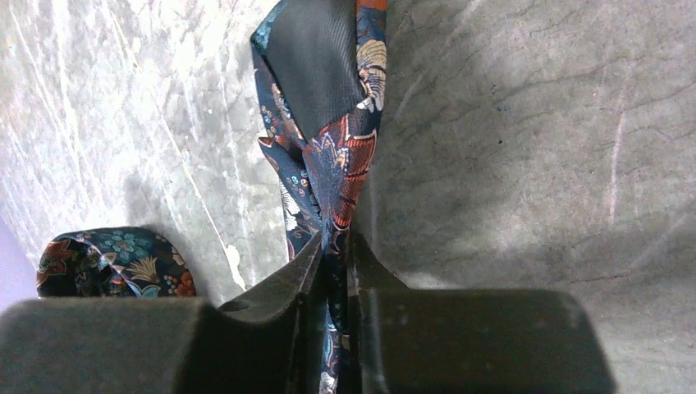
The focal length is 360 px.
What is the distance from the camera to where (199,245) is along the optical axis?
0.23 metres

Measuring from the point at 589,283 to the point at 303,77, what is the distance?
0.358 ft

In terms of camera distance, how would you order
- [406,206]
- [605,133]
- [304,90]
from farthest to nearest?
[406,206], [304,90], [605,133]

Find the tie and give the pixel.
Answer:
(328,163)

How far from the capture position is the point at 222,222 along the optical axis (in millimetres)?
204

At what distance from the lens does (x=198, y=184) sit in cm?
20.4

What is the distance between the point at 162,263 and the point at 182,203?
49 millimetres

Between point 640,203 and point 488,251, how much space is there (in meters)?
0.04

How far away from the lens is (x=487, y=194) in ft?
0.38

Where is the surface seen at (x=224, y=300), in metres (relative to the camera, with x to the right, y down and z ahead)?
(-0.087, 0.071, 0.238)

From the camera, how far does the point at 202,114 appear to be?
17.9cm

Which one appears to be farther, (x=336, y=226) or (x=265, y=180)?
(x=265, y=180)

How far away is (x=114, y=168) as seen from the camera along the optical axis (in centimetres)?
25.5

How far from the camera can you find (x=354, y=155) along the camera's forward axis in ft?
0.33

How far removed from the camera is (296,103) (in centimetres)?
11.8

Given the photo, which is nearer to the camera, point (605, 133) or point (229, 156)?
point (605, 133)

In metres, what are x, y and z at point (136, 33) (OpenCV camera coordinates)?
(-0.114, -0.085, 0.184)

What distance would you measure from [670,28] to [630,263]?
0.06 m
